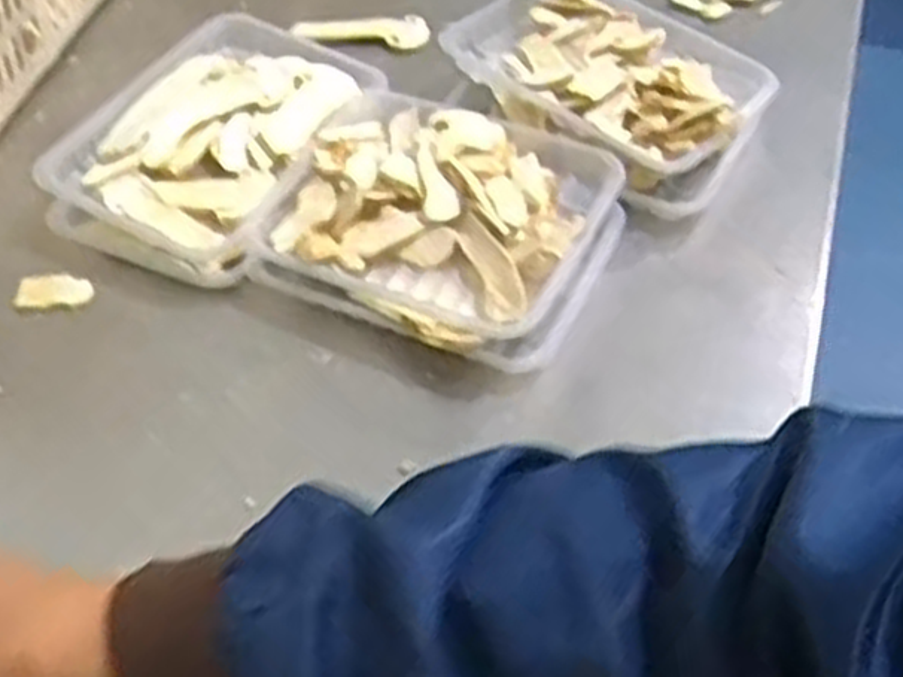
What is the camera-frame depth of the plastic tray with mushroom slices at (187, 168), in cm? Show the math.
Opposite edges: (283, 29), (113, 256)
Actual span parallel to the image plane ≈ 17.3 cm
Span in pixels = sqrt((283 - 113)^2 + (256 - 29)^2) = 284 px
Focal length ≈ 1170 px
Depth = focal length * actual span / span in pixels = 1170 * 17.3 / 284 = 71.3 cm
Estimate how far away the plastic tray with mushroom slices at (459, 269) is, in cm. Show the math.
Opposite edges: (289, 168), (598, 279)
Actual span parallel to the image plane ≈ 18.4 cm
Span in pixels = sqrt((598 - 289)^2 + (279 - 168)^2) = 328 px
Depth = focal length * actual span / span in pixels = 1170 * 18.4 / 328 = 65.6 cm
